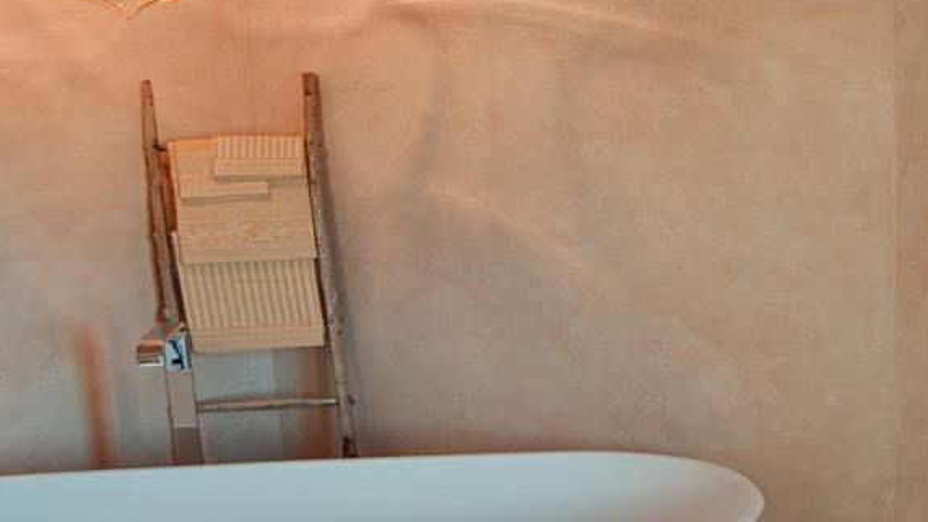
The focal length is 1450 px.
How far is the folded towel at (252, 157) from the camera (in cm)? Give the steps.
Endpoints: (211, 157), (304, 157)
True span: about 23.3 cm
Apparent span = 304 - 211 = 93 px
Depth = focal length * true span / apparent span = 1450 * 23.3 / 93 = 363.3 cm
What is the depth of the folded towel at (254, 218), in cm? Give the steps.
Endpoints: (176, 228), (312, 219)
True span: about 34.0 cm
Apparent span = sqrt((312 - 176)^2 + (228 - 219)^2) = 136 px
Depth = focal length * true span / apparent span = 1450 * 34.0 / 136 = 362.5 cm
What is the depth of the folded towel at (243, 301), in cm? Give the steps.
Endpoints: (184, 309), (322, 303)
True span: about 34.5 cm
Apparent span = sqrt((322 - 184)^2 + (309 - 303)^2) = 138 px
Depth = focal length * true span / apparent span = 1450 * 34.5 / 138 = 362.5 cm
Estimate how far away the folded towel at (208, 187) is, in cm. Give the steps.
Endpoints: (173, 190), (267, 184)
True span: about 23.5 cm
Apparent span = sqrt((267 - 173)^2 + (190 - 184)^2) = 94 px
Depth = focal length * true span / apparent span = 1450 * 23.5 / 94 = 362.5 cm
